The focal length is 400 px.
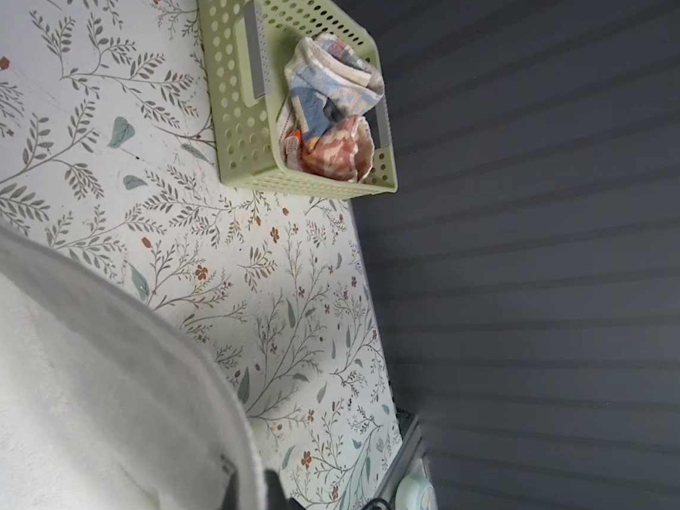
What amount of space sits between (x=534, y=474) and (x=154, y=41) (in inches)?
30.92

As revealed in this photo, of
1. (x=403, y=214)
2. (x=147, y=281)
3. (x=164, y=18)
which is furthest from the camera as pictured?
(x=403, y=214)

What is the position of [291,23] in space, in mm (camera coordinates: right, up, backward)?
(-64, 267, -499)

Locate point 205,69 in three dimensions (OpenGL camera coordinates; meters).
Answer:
(-0.142, 0.181, -0.401)

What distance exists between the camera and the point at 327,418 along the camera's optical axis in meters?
0.516

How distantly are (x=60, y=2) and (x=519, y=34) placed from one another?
0.554 metres

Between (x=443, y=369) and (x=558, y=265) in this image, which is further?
(x=443, y=369)

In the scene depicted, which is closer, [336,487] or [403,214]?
[336,487]

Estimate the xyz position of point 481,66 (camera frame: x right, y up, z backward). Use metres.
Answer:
(0.187, 0.246, -0.624)

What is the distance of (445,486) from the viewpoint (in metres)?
0.785

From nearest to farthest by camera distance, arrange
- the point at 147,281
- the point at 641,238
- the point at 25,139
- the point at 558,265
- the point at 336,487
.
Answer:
the point at 25,139 → the point at 147,281 → the point at 336,487 → the point at 641,238 → the point at 558,265

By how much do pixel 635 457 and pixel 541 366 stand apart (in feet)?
0.500

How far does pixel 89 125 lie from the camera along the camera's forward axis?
0.277 meters

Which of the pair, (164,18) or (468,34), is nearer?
(164,18)

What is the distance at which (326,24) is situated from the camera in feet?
1.718

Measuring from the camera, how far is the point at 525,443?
70.5 cm

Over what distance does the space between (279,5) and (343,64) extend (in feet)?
0.389

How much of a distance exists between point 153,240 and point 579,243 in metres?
0.556

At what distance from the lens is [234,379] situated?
378 mm

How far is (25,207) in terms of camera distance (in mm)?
228

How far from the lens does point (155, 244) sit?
31.7 centimetres

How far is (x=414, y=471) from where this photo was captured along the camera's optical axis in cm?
73.3

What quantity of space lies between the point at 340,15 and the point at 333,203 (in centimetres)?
22.7
